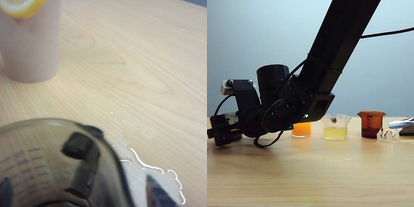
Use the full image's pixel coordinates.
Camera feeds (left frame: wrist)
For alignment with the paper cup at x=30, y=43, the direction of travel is left.
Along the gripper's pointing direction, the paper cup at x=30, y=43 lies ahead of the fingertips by 10.6 cm.
